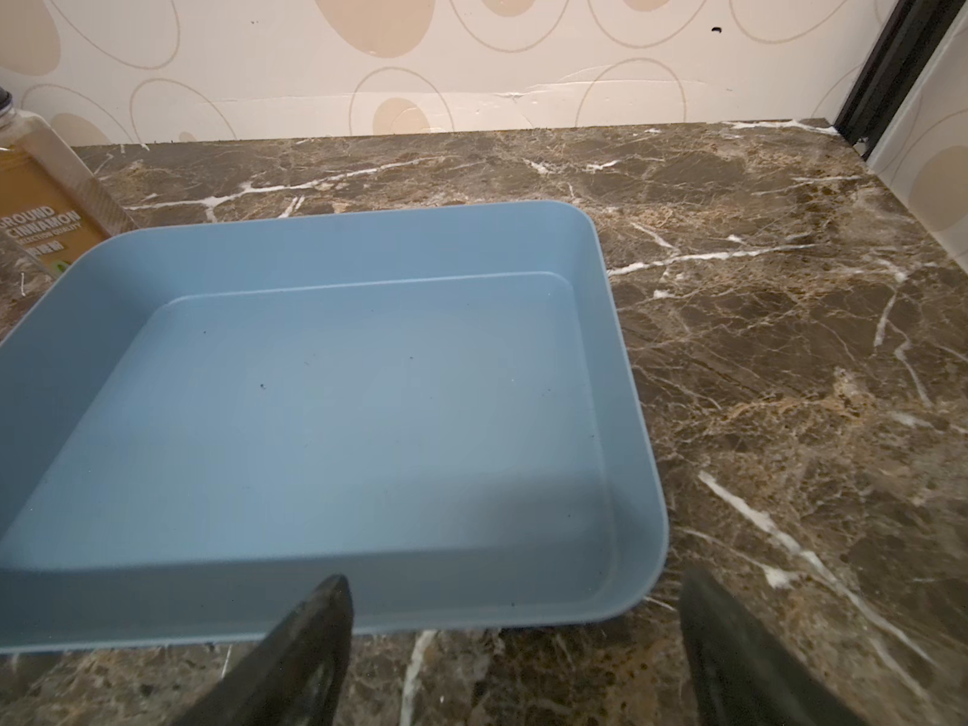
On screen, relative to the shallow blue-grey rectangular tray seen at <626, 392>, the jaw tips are lower.
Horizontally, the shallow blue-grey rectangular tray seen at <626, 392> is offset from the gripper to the right.
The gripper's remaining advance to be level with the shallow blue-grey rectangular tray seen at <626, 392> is 6.8 cm.
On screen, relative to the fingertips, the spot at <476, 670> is lower.
